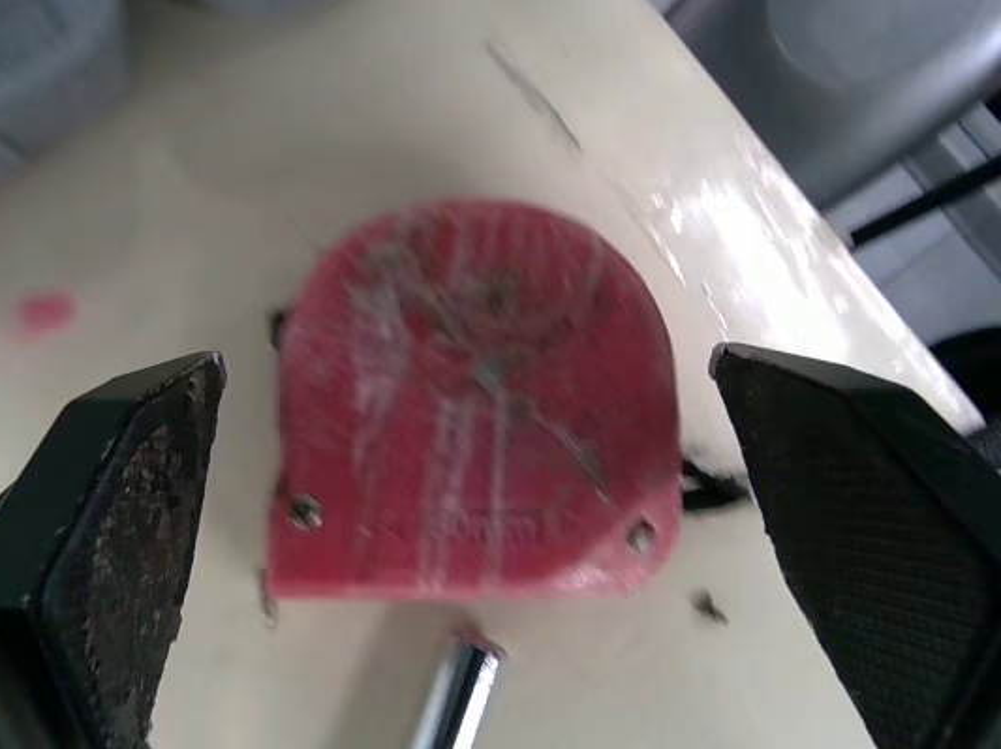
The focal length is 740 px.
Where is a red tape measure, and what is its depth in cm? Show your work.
Location: (466, 393)
Edges: (278, 400), (675, 400)
Size in the image = 675 − 278 = 397 px
Physical size ≈ 5.1 cm
Distance from the camera = focal length × physical size / size in the image = 740 × 5.1 / 397 = 9.5 cm
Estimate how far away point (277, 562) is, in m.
0.09
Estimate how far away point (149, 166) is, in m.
0.12
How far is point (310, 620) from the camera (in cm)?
10.4
